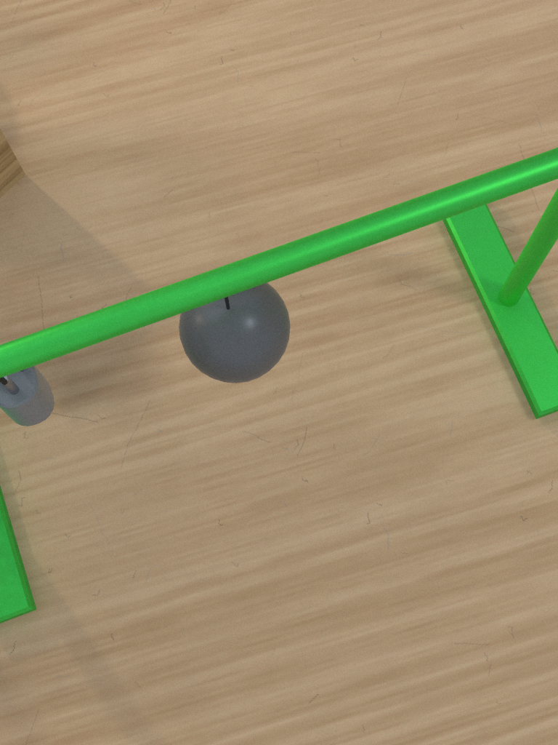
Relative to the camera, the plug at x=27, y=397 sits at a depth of 45.7 centimetres.
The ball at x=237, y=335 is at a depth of 45.9 centimetres.
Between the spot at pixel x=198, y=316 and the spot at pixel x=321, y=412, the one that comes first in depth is the spot at pixel x=198, y=316.
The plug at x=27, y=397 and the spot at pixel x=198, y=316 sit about 9.1 centimetres from each other.
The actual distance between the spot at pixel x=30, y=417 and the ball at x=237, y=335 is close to 11.3 centimetres.
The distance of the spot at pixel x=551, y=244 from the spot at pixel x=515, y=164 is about 10.5 centimetres.
